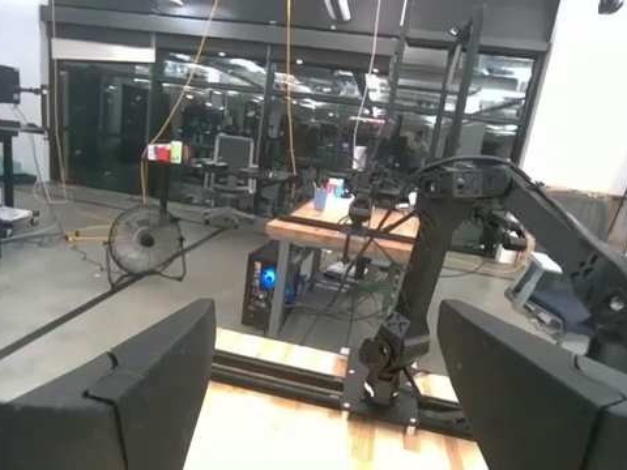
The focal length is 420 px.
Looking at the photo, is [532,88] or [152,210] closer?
[152,210]

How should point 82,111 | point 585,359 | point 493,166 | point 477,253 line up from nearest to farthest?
point 585,359 → point 493,166 → point 477,253 → point 82,111

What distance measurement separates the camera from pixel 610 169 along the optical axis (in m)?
4.18

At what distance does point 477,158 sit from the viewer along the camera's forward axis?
0.55 m

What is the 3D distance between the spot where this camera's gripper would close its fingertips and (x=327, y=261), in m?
3.38

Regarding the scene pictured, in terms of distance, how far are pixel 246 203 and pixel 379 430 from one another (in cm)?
436.4

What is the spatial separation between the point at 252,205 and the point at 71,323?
2.64 m

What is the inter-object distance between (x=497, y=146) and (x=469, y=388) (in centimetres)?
524.3

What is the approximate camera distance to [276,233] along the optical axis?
1965 mm

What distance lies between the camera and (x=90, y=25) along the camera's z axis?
15.325ft

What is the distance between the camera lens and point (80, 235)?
12.744 feet

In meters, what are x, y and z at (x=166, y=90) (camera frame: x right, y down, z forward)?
(-1.682, -1.649, 4.774)

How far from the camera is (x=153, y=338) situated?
0.08 m

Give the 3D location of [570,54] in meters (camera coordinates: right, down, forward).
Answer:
(2.553, -1.801, 4.284)

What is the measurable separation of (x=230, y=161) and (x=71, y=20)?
8.032 ft

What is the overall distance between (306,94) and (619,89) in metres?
3.06

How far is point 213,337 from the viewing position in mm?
99

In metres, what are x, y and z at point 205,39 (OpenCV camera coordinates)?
(-1.209, -2.186, 4.694)

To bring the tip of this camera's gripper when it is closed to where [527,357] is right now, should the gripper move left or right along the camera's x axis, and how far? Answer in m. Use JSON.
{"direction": "right", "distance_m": 0.032}

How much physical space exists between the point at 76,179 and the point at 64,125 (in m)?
0.64

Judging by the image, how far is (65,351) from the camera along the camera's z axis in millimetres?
2210

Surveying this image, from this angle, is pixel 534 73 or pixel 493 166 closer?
pixel 493 166

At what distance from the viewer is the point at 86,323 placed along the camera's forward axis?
99.56 inches

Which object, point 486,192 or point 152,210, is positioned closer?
point 486,192

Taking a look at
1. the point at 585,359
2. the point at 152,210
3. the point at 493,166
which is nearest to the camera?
the point at 585,359

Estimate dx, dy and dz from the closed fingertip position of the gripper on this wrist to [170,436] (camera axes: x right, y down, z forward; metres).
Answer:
(-0.032, 0.016, -0.036)

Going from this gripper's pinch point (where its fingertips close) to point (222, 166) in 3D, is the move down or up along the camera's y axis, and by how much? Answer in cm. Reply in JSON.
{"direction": "up", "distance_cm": 74.7}
